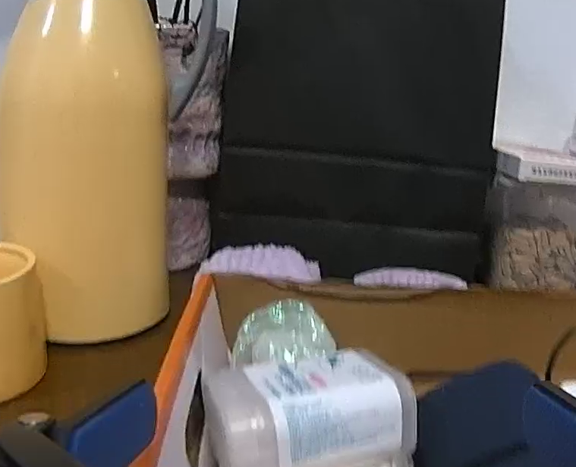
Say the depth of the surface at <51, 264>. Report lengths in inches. about 14.2 inches
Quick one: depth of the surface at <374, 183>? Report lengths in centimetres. about 51.4 centimetres
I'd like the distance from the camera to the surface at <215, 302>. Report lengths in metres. about 0.338 metres
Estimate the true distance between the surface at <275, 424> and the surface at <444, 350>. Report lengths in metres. about 0.186 metres
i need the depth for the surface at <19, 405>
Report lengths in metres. about 0.302 metres
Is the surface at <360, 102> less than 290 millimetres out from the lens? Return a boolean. false
